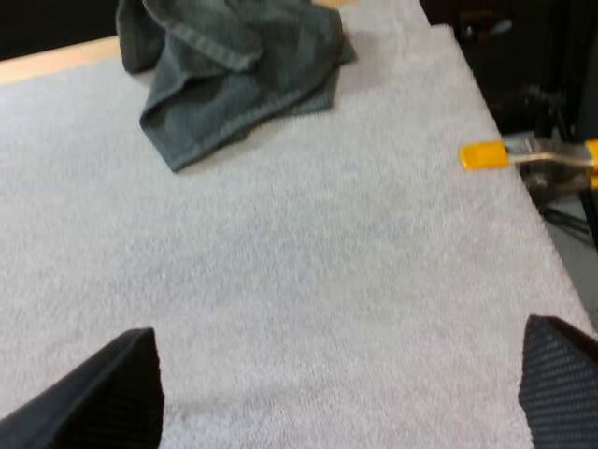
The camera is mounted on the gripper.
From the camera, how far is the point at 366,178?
Depth: 0.478 meters.

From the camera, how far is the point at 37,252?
Depth: 0.493 meters.

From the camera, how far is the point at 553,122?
Depth: 1.184 meters.

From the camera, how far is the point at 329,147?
Depth: 0.514 meters.

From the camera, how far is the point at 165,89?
Depth: 0.569 meters.

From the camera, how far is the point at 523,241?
Depth: 0.409 meters.

